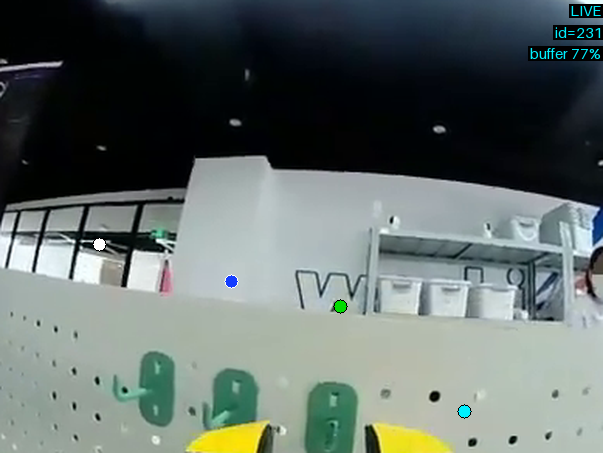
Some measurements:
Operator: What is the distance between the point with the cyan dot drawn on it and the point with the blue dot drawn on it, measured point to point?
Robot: Approx. 102.4 in
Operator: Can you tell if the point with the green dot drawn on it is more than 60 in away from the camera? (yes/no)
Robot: Yes
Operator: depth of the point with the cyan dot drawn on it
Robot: Approx. 5.2 in
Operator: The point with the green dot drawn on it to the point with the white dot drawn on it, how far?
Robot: Approx. 128.7 in
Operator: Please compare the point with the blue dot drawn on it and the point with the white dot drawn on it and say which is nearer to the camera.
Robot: The point with the blue dot drawn on it
